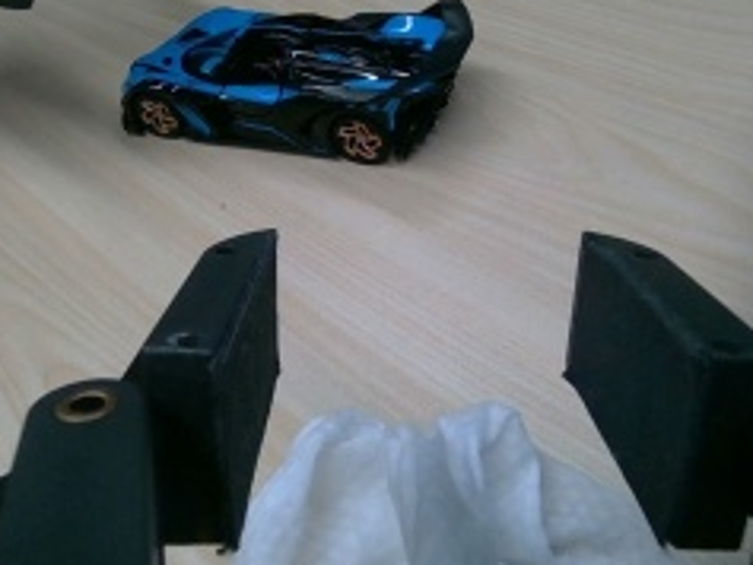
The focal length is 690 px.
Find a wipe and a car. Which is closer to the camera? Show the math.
Wipe: at (408, 518), depth ≈ 13.4 cm
Car: at (309, 84), depth ≈ 25.2 cm
Comparison: 13.4 < 25.2
Closer: wipe
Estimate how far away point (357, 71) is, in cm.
25.4
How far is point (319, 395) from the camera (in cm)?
18.8
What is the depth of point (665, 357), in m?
0.075
